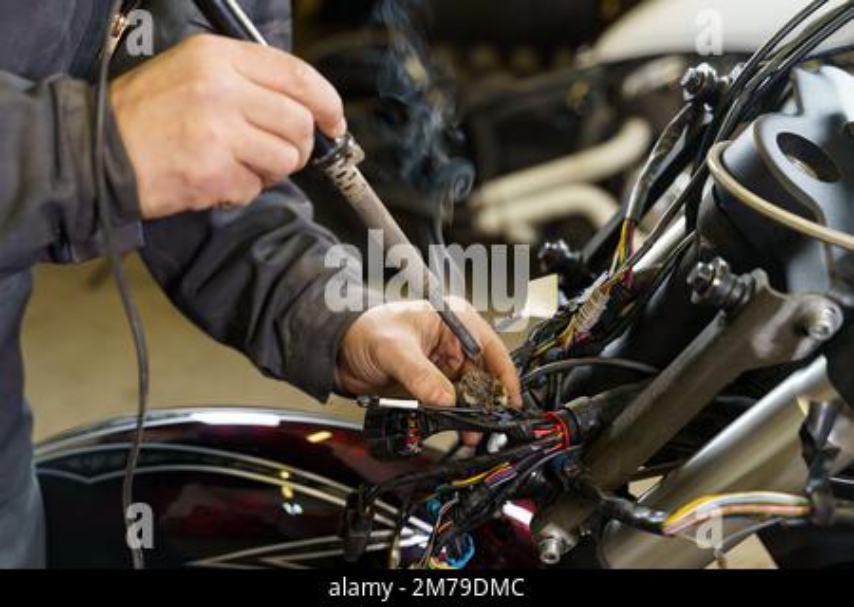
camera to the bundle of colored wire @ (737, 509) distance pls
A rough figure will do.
About 33 inches
